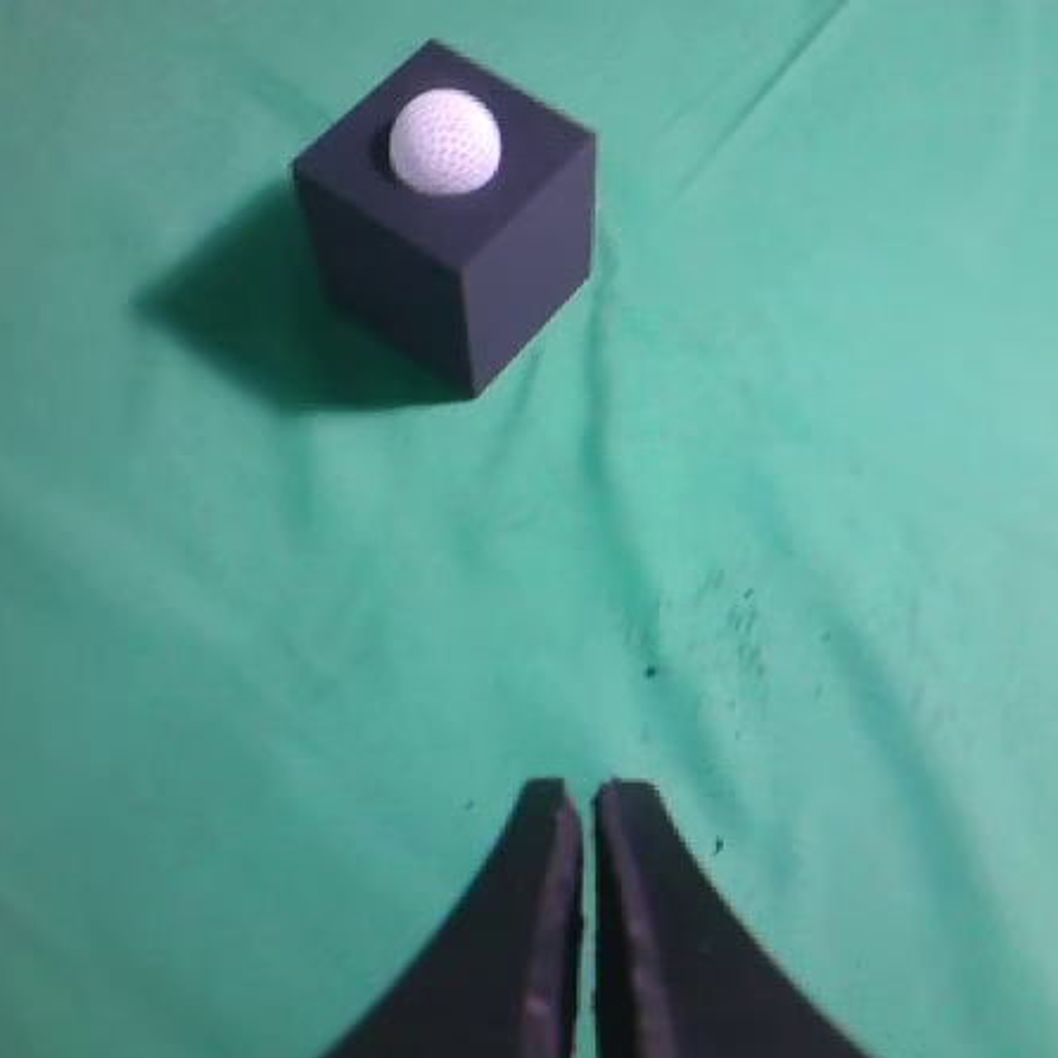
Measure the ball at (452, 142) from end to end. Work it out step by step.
Real size ≈ 3.8 cm
Edges: (390, 142), (499, 142)
Size in pixels = 499 - 390 = 109 px
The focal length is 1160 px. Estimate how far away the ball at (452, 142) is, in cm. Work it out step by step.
Depth = focal length * real size / size in pixels = 1160 * 3.8 / 109 = 40.4 cm
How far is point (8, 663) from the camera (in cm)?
41.5
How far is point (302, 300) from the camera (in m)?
0.494
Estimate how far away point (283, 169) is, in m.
0.529
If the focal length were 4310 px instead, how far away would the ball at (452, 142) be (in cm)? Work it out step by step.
Depth = focal length * real size / size in pixels = 4310 * 3.8 / 109 = 150.3 cm
